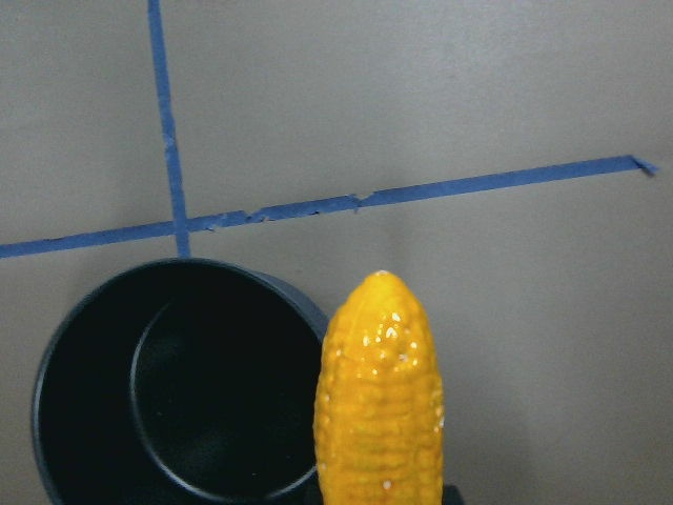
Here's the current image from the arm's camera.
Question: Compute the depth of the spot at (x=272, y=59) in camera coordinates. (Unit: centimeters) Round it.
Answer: 35

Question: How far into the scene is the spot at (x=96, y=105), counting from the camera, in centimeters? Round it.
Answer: 36

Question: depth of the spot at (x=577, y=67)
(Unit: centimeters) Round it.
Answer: 33

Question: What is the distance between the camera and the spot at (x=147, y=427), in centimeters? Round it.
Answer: 34

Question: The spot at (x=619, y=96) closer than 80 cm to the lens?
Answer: Yes

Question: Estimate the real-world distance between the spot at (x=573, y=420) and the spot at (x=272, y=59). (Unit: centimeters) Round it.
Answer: 32

